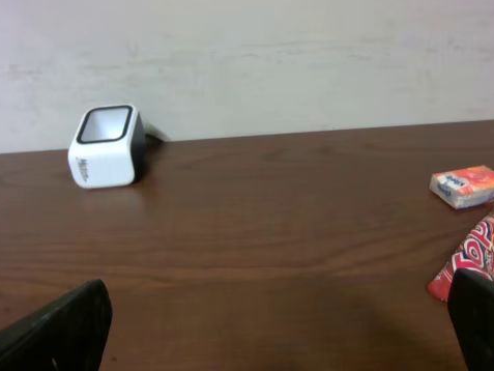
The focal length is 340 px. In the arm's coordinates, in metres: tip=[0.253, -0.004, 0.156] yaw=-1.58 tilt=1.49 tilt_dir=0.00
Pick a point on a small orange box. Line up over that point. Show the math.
Small orange box: at (471, 187)
Where the gripper would land: below the picture
Gap right in the picture ≈ 0.218 m
Gap up in the picture ≈ 0.267 m
Picture right, in the arm's axes = (cos(yaw), sin(yaw)) = (cos(-1.58), sin(-1.58)) = (-0.009, -1.000)
Picture up, in the arm's axes = (-sin(yaw), cos(yaw)) = (1.000, -0.009)
Move = gap right × picture right + gap up × picture up = 0.218 × (-0.009, -1.000) + 0.267 × (1.000, -0.009) = (0.265, -0.220) m
Target = tip + move = (0.253, -0.004) + (0.265, -0.220) = (0.518, -0.224) m
Length of the move = √(0.265² + (-0.220)²) = 0.344 m
Lined up to begin with (within 0.02 m)? 0.344 ≥ 0.02, so no
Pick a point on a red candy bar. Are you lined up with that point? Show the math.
Red candy bar: at (483, 255)
Where the gripper would land: below the picture
Gap right in the picture ≈ 0.182 m
Gap up in the picture ≈ 0.170 m
Picture right, in the arm's axes = (cos(yaw), sin(yaw)) = (cos(-1.58), sin(-1.58)) = (-0.009, -1.000)
Picture up, in the arm's axes = (-sin(yaw), cos(yaw)) = (1.000, -0.009)
Move = gap right × picture right + gap up × picture up = 0.182 × (-0.009, -1.000) + 0.170 × (1.000, -0.009) = (0.168, -0.184) m
Target = tip + move = (0.253, -0.004) + (0.168, -0.184) = (0.421, -0.188) m
Length of the move = √(0.168² + (-0.184)²) = 0.249 m
Lined up (within 0.02 m)? 0.249 ≥ 0.02, so no
